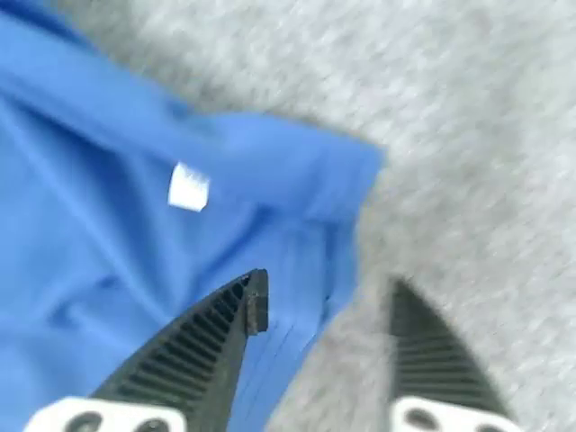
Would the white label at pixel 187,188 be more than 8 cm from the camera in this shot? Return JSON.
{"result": true}
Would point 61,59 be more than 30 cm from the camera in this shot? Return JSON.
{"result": false}
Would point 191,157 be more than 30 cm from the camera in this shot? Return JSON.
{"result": false}
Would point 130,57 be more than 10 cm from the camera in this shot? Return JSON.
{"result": true}
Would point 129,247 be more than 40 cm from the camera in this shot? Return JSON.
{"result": false}
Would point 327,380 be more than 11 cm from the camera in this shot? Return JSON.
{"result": true}
